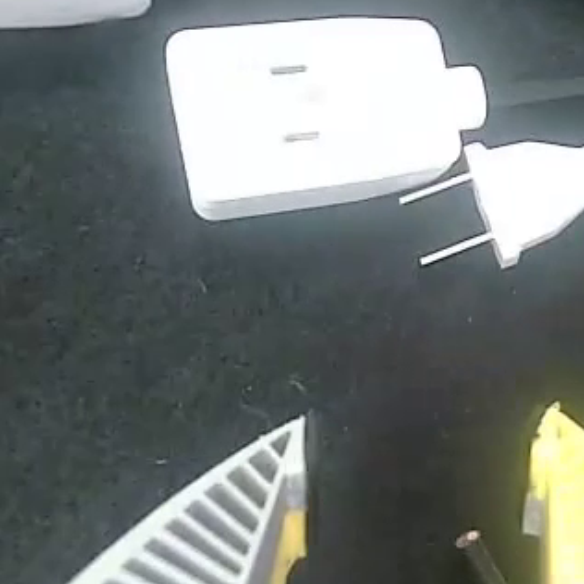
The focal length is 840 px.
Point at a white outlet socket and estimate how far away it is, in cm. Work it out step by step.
Location: (305, 115)
Edge pixels: (177, 128), (483, 90)
Size in pixels = sqrt((483 - 177)^2 + (128 - 90)^2) = 308 px
Actual size: about 5.6 cm
Depth = focal length * actual size / size in pixels = 840 * 5.6 / 308 = 15.3 cm
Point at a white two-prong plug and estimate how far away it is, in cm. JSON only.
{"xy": [547, 193], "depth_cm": 16.0}
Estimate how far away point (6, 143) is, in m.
0.156
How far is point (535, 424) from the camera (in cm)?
17.2
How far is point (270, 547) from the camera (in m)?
0.106
